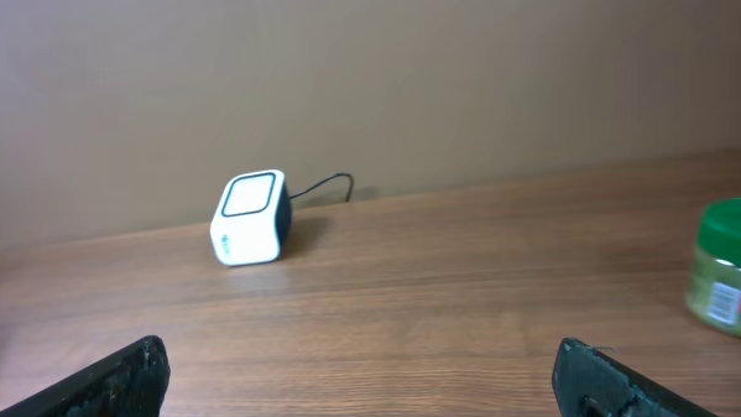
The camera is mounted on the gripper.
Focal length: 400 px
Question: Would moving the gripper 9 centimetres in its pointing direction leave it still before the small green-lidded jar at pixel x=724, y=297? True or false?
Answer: True

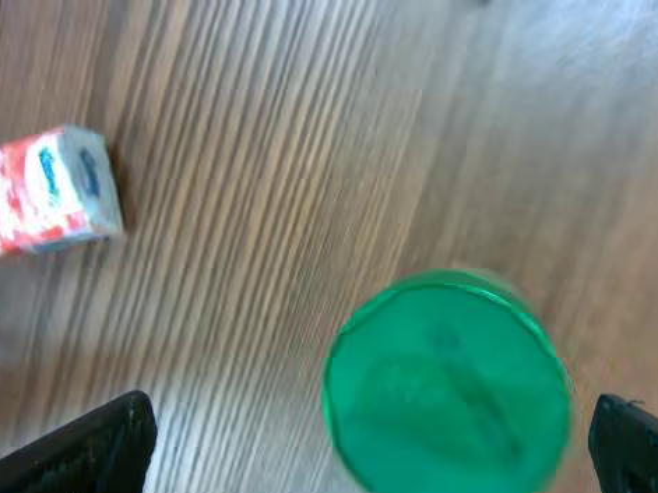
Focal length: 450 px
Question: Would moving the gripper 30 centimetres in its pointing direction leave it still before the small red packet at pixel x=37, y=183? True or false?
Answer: False

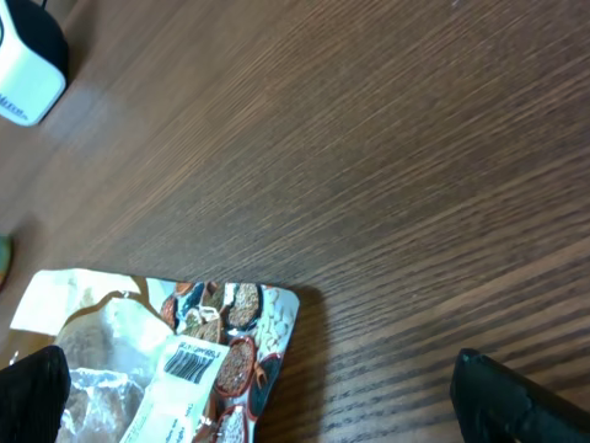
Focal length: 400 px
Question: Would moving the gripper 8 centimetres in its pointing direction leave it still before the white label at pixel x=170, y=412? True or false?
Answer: False

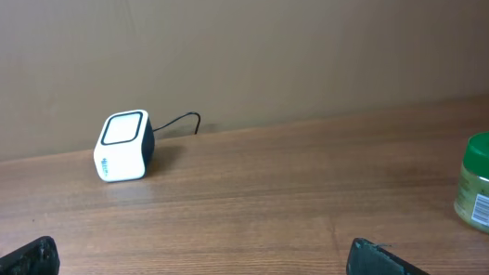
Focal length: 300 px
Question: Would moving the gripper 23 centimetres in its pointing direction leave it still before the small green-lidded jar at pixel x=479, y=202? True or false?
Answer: False

